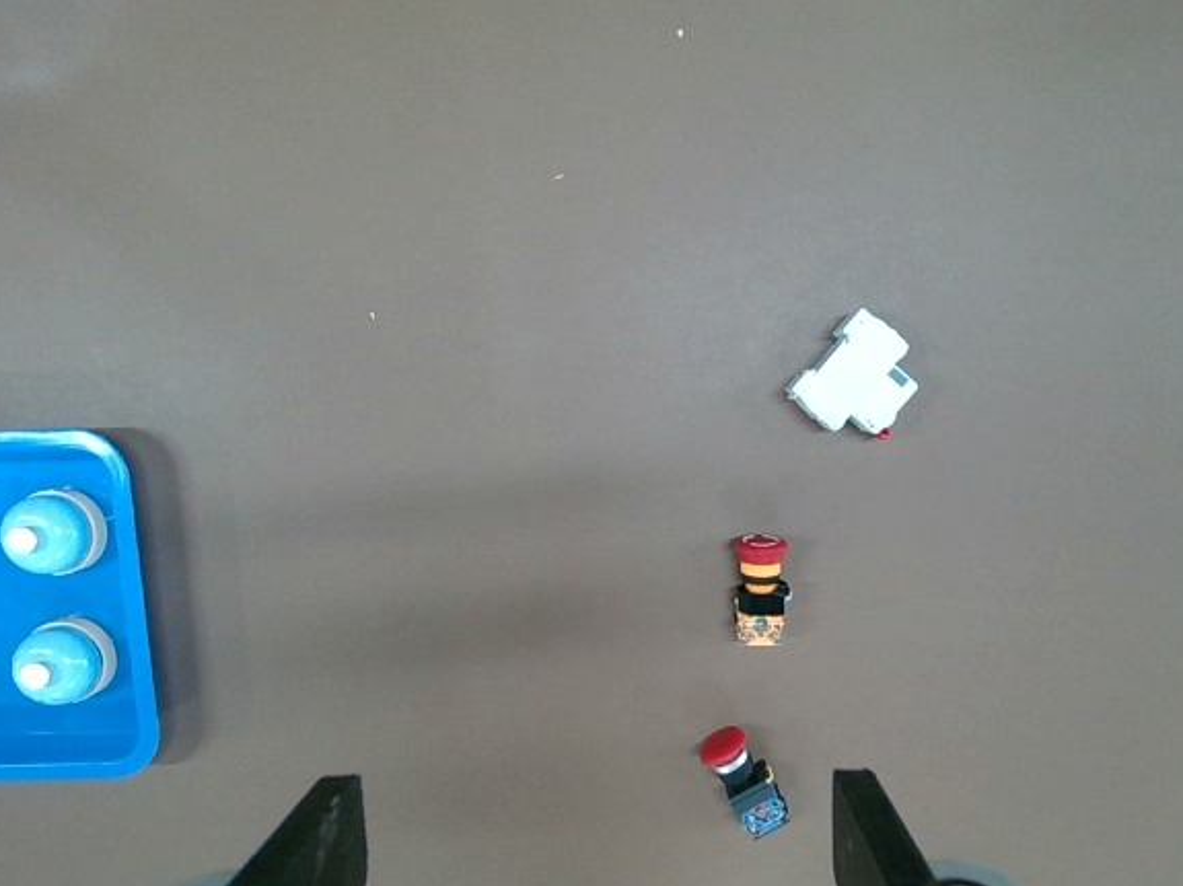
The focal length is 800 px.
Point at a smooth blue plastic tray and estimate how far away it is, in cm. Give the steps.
Position in the image: (103, 734)
Edges: (74, 432), (74, 778)
Apparent span = 778 − 432 = 346 px
Physical span ≈ 26.3 cm
Distance from the camera = focal length × physical span / apparent span = 800 × 26.3 / 346 = 60.8 cm
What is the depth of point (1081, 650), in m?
0.603
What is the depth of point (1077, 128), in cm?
55.2
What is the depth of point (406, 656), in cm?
61.3
